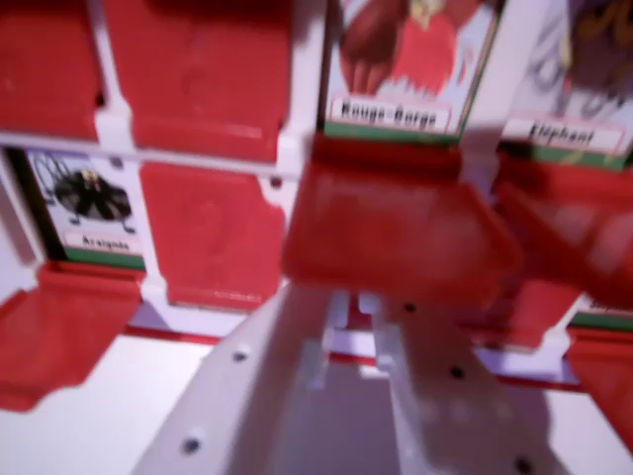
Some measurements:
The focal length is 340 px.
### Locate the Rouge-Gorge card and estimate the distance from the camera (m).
(401, 58), 0.06 m

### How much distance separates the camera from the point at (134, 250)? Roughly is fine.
roughly 0.09 m

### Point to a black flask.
I can't see the black flask here.

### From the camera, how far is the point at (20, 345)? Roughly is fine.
roughly 0.07 m

